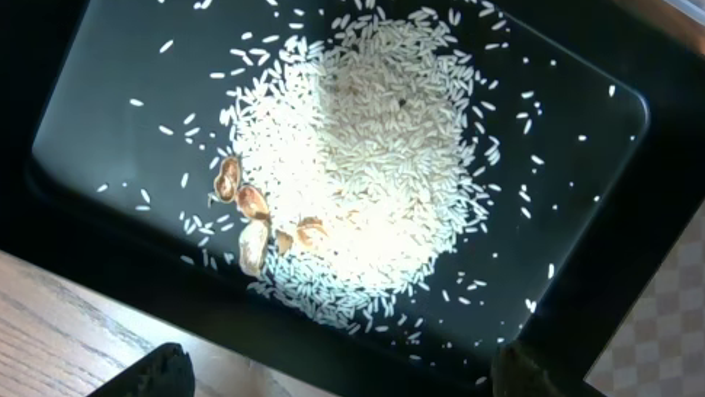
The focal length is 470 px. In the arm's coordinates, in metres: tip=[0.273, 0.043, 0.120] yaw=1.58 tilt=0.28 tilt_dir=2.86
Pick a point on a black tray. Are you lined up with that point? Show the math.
Black tray: pixel (21, 172)
Where the gripper would land: (315, 222)
Offset right in the picture ≈ -0.130 m
Offset up in the picture ≈ 0.023 m
Picture right, in the arm's axes = (cos(yaw), sin(yaw)) = (cos(1.58), sin(1.58)) = (-0.009, 1.000)
Picture up, in the arm's axes = (-sin(yaw), cos(yaw)) = (-1.000, -0.009)
Move = offset right * picture right + offset up * picture up = -0.130 * (-0.009, 1.000) + 0.023 * (-1.000, -0.009) = (-0.022, -0.130) m
Goal = tip + move = (0.273, 0.043) + (-0.022, -0.130) = (0.251, -0.087) m
Distance to move = sqrt((-0.022)^2 + (-0.130)^2) = 0.132 m
Lined up (within 0.02 m)? 0.132 >= 0.02, so no
